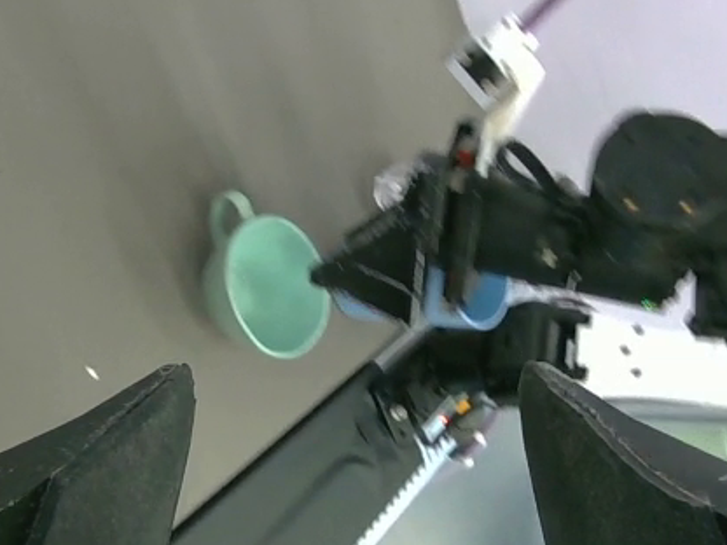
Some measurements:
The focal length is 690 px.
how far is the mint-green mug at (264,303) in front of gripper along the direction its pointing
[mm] Roughly 232 mm ahead of the tips.
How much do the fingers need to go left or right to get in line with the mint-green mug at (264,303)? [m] 0.065 m to the left, approximately.
